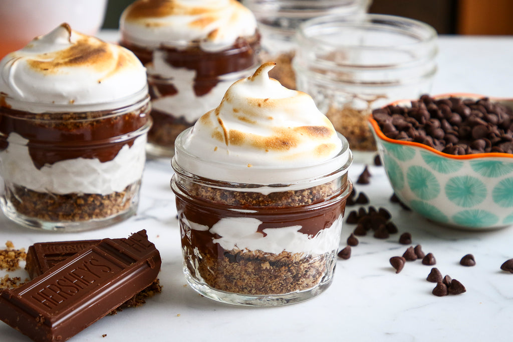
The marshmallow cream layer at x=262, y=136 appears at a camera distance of 36.4 cm.
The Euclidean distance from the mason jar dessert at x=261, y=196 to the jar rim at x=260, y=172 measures 1.1 cm.
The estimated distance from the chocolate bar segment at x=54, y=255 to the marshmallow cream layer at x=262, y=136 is 10.5 cm.
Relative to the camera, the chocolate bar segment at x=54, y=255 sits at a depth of 39.2 cm.
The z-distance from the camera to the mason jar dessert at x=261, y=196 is 36.2 cm.
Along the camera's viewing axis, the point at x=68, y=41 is 43.7 cm out.
